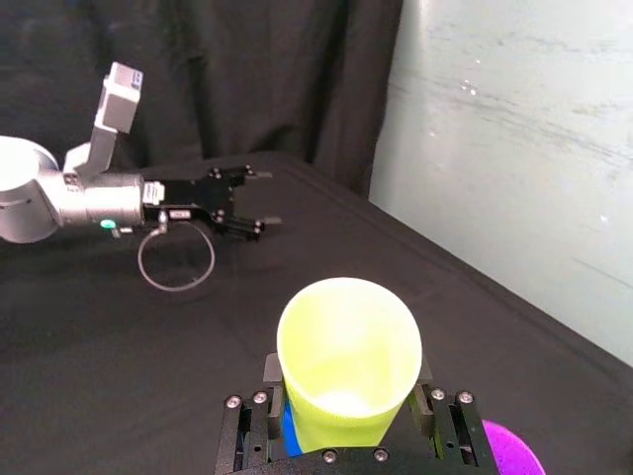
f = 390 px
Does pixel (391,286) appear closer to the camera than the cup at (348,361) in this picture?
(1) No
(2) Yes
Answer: 1
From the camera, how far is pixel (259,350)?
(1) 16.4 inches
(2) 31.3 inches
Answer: 1
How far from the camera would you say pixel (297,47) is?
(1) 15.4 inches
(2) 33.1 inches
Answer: 2
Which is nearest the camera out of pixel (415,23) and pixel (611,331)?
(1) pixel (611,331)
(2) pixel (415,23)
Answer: 1
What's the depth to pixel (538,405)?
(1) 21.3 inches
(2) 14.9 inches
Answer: 2
